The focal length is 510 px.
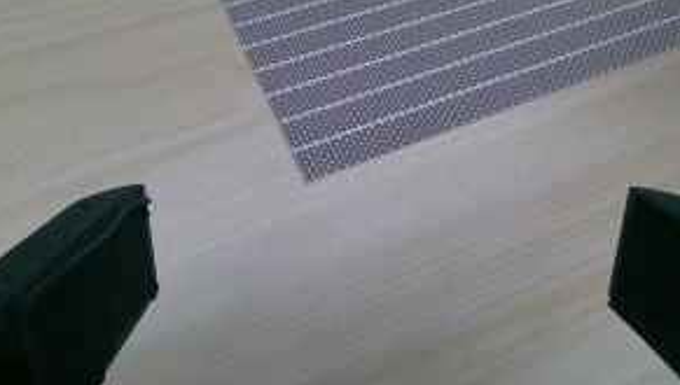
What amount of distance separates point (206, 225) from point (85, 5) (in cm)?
11.6

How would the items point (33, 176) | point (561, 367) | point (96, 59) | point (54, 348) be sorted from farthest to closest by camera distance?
point (96, 59)
point (33, 176)
point (561, 367)
point (54, 348)

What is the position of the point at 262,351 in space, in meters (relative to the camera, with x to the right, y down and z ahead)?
(-0.021, 0.042, 0.136)

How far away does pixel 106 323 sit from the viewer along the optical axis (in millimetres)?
76

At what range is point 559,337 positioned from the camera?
138mm

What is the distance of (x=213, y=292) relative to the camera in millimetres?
144

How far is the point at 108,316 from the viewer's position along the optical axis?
0.08 metres

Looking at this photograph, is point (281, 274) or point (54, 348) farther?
point (281, 274)

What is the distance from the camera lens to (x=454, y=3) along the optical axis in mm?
203

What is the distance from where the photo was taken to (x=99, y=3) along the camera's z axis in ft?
0.66

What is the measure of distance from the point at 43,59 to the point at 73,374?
0.16 m

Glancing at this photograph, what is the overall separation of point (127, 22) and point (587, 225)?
0.18 meters

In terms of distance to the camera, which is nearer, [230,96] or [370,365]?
[370,365]

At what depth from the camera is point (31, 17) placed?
198mm

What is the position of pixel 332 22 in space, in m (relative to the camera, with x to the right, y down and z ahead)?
(-0.003, -0.067, 0.197)

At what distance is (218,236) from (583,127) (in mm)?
127

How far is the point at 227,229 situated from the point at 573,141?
0.12m

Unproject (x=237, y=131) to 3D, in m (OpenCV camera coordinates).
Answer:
(-0.035, -0.021, 0.171)

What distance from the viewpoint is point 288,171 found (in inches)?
6.45

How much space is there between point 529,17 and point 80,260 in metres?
0.19

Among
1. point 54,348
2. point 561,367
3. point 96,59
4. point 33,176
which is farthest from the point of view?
point 96,59

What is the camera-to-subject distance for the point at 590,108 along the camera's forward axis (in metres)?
0.18

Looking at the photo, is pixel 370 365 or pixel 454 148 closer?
pixel 370 365
